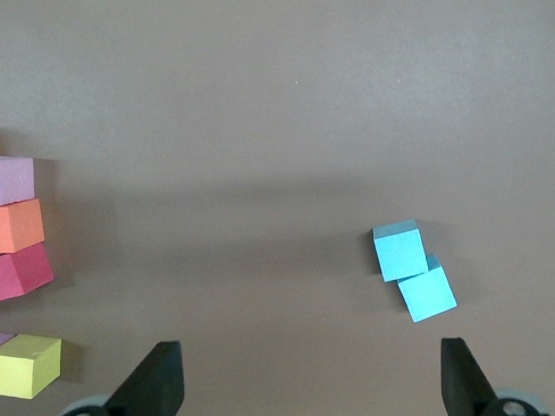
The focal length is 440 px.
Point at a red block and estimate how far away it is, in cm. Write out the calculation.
Location: (10, 274)
Edges: (7, 254), (19, 295)
Span in the image = √((19 - 7)² + (295 - 254)²) = 43 px
Physical span ≈ 5.8 cm
Depth = focal length × physical span / span in the image = 440 × 5.8 / 43 = 59.3 cm
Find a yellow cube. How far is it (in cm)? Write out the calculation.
Location: (25, 364)
Edges: (21, 397), (26, 334)
Span in the image = √((26 - 21)² + (397 - 334)²) = 63 px
Physical span ≈ 8.7 cm
Depth = focal length × physical span / span in the image = 440 × 8.7 / 63 = 60.8 cm
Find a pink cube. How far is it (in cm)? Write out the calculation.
Location: (5, 178)
Edges: (5, 158), (5, 203)
Span in the image = 203 - 158 = 45 px
Physical span ≈ 6.1 cm
Depth = focal length × physical span / span in the image = 440 × 6.1 / 45 = 59.6 cm
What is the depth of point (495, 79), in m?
0.58
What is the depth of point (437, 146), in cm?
59.7
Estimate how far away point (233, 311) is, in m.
0.64
